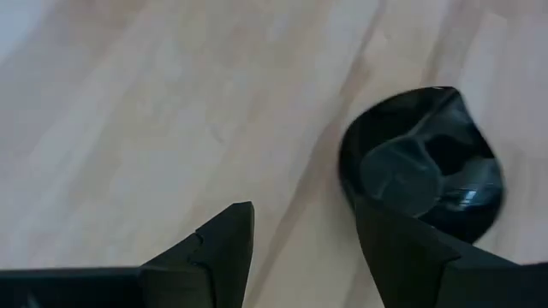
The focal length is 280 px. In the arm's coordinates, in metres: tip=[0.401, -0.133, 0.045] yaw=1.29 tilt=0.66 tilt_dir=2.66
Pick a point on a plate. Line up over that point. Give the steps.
Plate: pixel (421, 167)
Spot straight below the gripper: (281, 215)
Error right in the image ≈ 0.069 m
Error up in the image ≈ 0.023 m
Image right, in the arm's axes = (cos(yaw), sin(yaw)) = (cos(1.29), sin(1.29)) = (0.277, 0.961)
Image up, in the arm's axes = (-sin(yaw), cos(yaw)) = (-0.961, 0.277)
Move = error right × image right + error up × image up = 0.069 × (0.277, 0.961) + 0.023 × (-0.961, 0.277) = (-0.003, 0.073) m
Goal = tip + move = (0.401, -0.133) + (-0.003, 0.073) = (0.398, -0.060) m
Distance to move = √((-0.003)² + 0.073²) = 0.073 m
Lined up to begin with (within 0.02 m)? 0.073 ≥ 0.02, so no
